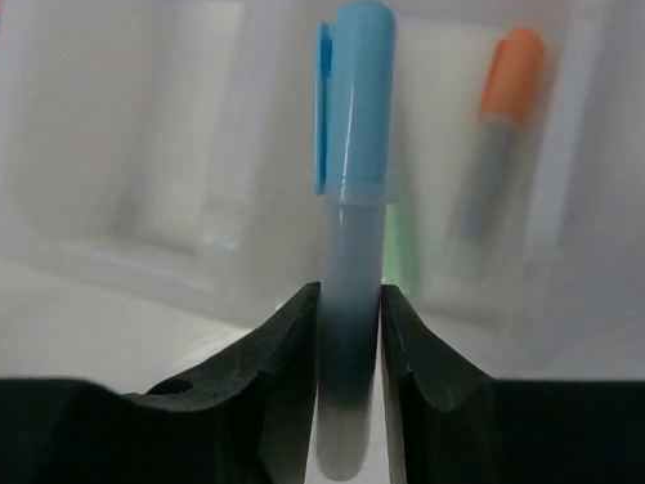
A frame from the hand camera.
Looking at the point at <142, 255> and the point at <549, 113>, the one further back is the point at <142, 255>.
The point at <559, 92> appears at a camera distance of 8.7 inches.
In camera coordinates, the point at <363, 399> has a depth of 5.2 inches.
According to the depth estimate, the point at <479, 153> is 9.0 inches from the camera.
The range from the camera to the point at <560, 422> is 1.2 inches.
